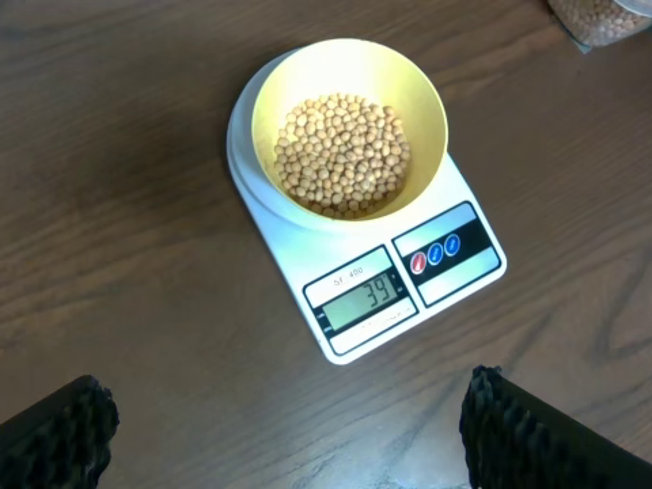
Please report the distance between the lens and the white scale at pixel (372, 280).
31.3cm

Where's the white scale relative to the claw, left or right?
right

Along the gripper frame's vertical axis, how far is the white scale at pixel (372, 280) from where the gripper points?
8.8cm down

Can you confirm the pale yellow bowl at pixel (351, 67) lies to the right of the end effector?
yes

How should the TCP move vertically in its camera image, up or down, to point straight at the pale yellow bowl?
up

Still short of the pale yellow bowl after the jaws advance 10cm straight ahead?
yes

